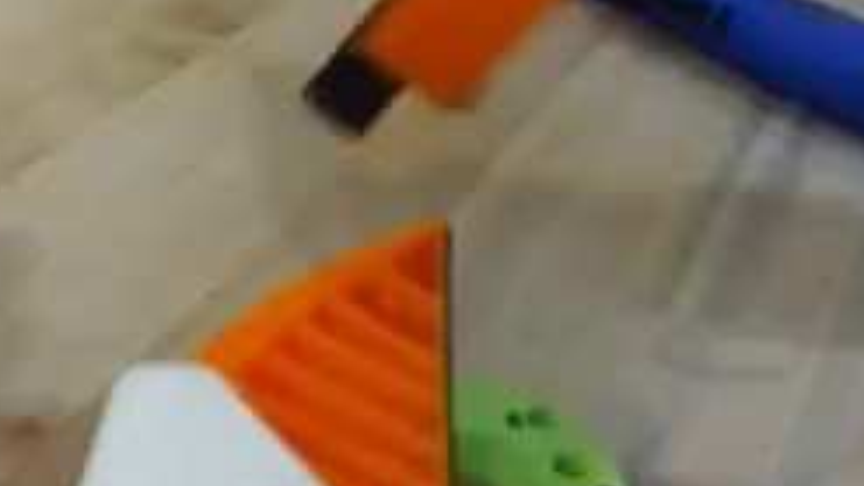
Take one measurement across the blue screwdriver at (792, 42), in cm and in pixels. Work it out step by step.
Physical span ≈ 4.6 cm
Opposite edges: (772, 91), (811, 1)
Span in the image = sqrt((811 - 772)^2 + (91 - 1)^2) = 98 px
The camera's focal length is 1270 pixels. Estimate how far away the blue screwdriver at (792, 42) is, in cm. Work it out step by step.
Distance = focal length * physical span / span in the image = 1270 * 4.6 / 98 = 59.6 cm
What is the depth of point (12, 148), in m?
0.482
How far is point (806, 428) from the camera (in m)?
0.432
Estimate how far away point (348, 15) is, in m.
0.612
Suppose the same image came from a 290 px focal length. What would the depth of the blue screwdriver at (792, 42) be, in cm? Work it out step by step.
Distance = focal length * physical span / span in the image = 290 * 4.6 / 98 = 13.6 cm
